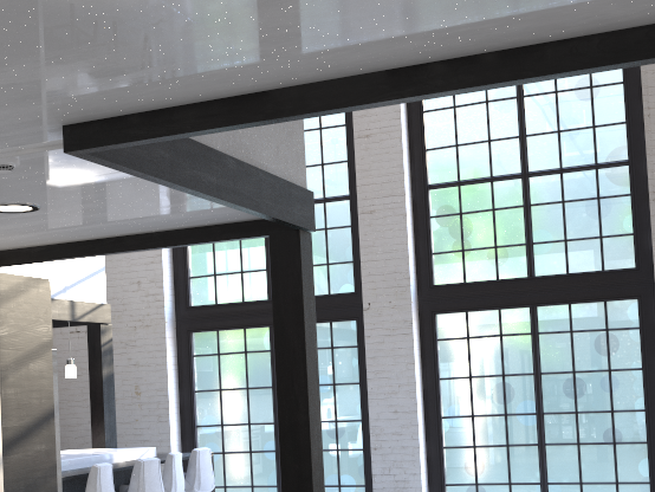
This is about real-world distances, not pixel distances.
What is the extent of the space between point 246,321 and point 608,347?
409cm

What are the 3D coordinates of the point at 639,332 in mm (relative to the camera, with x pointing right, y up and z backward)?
(3175, -896, -10869)

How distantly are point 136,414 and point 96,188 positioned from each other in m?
8.65

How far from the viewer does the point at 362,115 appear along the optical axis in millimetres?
11813

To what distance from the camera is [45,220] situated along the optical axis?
480cm

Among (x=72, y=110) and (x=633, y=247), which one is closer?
(x=72, y=110)

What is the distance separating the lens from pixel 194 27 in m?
2.43

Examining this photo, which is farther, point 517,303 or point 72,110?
point 517,303

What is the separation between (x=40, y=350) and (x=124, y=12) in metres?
4.14

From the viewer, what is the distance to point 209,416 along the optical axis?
12.4 m

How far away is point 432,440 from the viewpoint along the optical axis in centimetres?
1140

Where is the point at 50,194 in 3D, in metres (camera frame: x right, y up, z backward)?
(-1.12, 0.21, -4.21)

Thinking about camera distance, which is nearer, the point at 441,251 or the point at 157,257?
the point at 441,251

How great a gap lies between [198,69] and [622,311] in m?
8.95

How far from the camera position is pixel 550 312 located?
11196 mm

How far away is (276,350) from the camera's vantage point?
4888mm

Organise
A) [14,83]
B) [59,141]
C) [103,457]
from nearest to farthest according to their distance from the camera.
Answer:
1. [14,83]
2. [59,141]
3. [103,457]

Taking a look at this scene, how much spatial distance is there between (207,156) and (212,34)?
5.09 feet

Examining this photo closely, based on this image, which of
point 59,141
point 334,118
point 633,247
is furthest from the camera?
point 334,118

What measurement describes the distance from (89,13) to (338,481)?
10.0 meters

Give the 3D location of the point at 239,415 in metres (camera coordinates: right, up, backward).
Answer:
(-1.04, -2.01, -12.29)

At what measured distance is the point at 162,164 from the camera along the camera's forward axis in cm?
367

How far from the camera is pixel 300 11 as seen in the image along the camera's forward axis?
93.5 inches
